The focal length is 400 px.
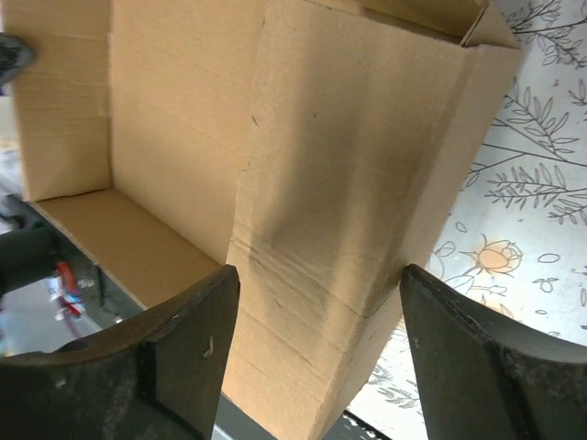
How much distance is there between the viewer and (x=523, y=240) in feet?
0.559

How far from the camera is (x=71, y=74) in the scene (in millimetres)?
273

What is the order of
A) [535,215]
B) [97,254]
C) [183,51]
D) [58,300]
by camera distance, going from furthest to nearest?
[58,300] > [97,254] > [183,51] > [535,215]

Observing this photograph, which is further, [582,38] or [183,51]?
[183,51]

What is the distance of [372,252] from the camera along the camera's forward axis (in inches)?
4.91

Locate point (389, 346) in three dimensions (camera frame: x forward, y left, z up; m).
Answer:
(0.235, -0.058, -0.077)

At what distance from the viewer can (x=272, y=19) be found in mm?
124

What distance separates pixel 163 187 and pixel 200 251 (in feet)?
0.178

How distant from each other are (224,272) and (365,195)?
0.176 ft

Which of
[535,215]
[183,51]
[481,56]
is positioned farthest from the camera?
[183,51]

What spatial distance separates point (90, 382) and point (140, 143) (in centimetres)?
26.4

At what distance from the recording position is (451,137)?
11.0 centimetres

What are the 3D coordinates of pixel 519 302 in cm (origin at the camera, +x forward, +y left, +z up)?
(18.0, -10.7, -3.9)

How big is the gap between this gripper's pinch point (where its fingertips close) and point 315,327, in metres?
0.021

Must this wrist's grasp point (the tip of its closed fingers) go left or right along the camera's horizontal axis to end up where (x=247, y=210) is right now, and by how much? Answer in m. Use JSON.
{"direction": "left", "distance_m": 0.028}

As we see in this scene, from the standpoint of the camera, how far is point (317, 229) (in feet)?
0.449

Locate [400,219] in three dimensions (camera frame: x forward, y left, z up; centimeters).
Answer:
(11.7, -3.2, 0.0)

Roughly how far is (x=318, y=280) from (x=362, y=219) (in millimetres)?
31

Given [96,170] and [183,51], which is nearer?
[183,51]

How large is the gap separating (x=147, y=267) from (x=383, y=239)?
0.629 feet

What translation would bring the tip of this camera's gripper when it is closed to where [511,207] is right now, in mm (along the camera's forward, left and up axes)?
(21, -87, 26)

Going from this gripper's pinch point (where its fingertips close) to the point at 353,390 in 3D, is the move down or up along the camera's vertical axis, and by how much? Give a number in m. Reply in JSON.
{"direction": "down", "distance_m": 0.058}

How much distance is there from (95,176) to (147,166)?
50 mm

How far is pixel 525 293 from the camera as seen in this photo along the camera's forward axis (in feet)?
0.580

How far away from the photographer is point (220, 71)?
0.765ft

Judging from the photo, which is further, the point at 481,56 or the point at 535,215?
the point at 535,215

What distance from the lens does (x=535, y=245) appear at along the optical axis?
0.550 ft
